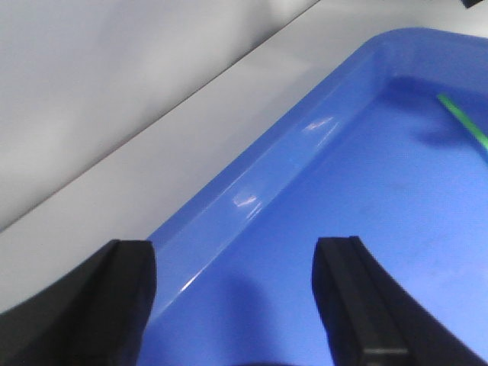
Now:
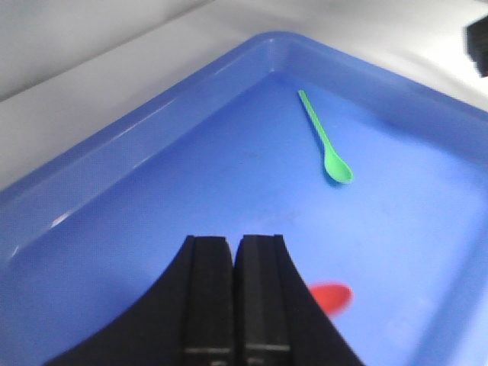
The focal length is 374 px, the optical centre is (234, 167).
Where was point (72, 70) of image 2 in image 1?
[171, 116]
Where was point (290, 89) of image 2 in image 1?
[425, 97]
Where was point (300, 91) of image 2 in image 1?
[439, 96]
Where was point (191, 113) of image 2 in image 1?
[308, 145]
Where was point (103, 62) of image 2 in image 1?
[199, 102]
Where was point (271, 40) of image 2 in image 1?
[389, 43]
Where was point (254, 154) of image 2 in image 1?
[399, 184]
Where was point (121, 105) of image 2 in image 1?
[226, 146]
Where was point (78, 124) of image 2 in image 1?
[185, 173]
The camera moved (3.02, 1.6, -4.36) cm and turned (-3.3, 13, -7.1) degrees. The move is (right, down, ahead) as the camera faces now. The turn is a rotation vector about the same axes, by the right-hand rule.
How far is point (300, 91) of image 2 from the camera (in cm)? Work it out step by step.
Match in image 1: (439, 96)
Lens distortion: small
With the camera's turn undone = (439, 96) rotated by (3.3, -13, 7.1) degrees = (349, 100)
Parallax in x = 349 - 300 = 49 px
Pixels from centre = 349 - 234 = 115 px
Depth = (focal length * move right - pixels from centre * move ahead) / parallax = (374 * 3.02 - 115 * (-4.36)) / 49 = (1129.48 - (-501.4)) / 49 = 1630.88 / 49 = 33.3 cm
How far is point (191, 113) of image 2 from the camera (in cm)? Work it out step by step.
Match in image 1: (308, 145)
Lens distortion: small
With the camera's turn undone = (308, 145) rotated by (3.3, -13, 7.1) degrees = (226, 128)
Parallax in x = 226 - 191 = 35 px
Pixels from centre = 226 - 234 = -8 px
Depth = (focal length * move right - pixels from centre * move ahead) / parallax = (374 * 3.02 - (-8) * (-4.36)) / 35 = (1129.48 - 34.88) / 35 = 1094.6 / 35 = 31.3 cm
